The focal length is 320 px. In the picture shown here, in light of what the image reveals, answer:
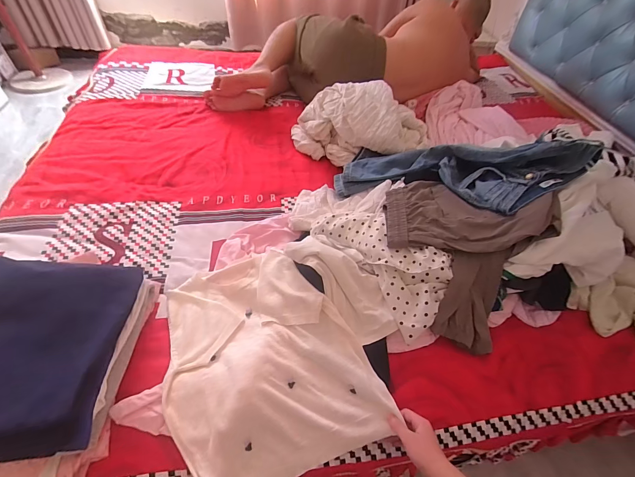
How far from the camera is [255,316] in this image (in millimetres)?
722

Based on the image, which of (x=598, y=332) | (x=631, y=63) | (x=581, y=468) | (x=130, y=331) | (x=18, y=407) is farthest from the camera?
(x=631, y=63)

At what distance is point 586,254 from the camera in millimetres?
711

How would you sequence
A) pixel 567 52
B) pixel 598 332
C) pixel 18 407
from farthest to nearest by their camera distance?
pixel 567 52
pixel 598 332
pixel 18 407

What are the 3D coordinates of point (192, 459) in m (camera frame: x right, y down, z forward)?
(-0.216, 0.384, 0.551)

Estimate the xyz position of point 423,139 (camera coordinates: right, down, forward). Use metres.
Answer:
(0.402, -0.370, 1.187)

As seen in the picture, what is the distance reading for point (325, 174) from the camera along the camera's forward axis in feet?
3.70

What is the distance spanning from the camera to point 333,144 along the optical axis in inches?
44.93

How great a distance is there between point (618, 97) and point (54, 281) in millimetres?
2003

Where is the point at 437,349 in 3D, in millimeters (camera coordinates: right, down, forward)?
(269, 248, 689)

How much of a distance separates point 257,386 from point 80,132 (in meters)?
1.13

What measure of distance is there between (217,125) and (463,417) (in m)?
1.24

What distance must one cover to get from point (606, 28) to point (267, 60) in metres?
1.46

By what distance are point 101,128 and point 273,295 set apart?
976 mm

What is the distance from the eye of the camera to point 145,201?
3.194ft

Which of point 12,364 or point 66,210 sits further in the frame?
point 66,210

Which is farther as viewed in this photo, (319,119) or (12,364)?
(319,119)

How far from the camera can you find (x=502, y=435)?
0.64 m

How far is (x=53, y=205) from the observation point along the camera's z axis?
93.4cm

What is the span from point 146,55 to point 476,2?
1.56 m

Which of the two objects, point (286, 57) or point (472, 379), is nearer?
point (472, 379)

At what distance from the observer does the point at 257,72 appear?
1311 millimetres

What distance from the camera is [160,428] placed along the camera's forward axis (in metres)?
0.57
